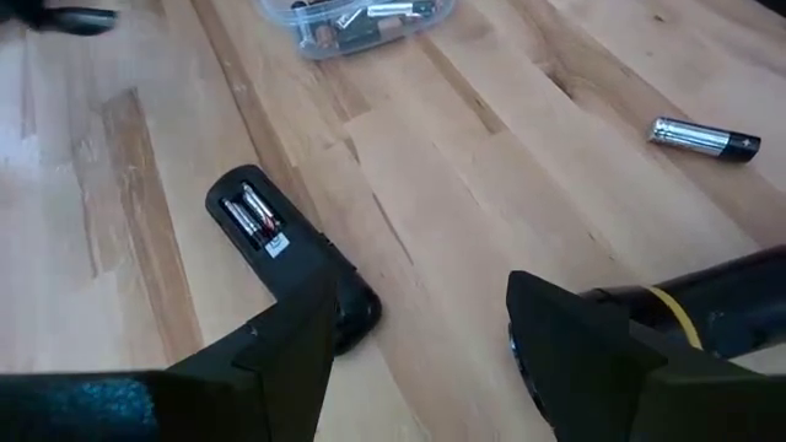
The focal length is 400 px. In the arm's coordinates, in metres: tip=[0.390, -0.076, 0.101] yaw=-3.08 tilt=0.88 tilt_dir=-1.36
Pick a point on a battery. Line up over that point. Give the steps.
Battery: pixel (732, 146)
Where the gripper would land: (450, 358)
Error right in the image ≈ 0.156 m
Error up in the image ≈ 0.100 m
Image right, in the arm's axes = (cos(yaw), sin(yaw)) = (cos(-3.08), sin(-3.08)) = (-0.998, -0.062)
Image up, in the arm's axes = (-sin(yaw), cos(yaw)) = (0.062, -0.998)
Move = error right * image right + error up * image up = 0.156 * (-0.998, -0.062) + 0.100 * (0.062, -0.998) = (-0.149, -0.109) m
Target = tip + move = (0.390, -0.076) + (-0.149, -0.109) = (0.241, -0.185) m
Distance to move = sqrt((-0.149)^2 + (-0.109)^2) = 0.185 m
Lined up before moving (within 0.02 m)? 0.185 >= 0.02, so no
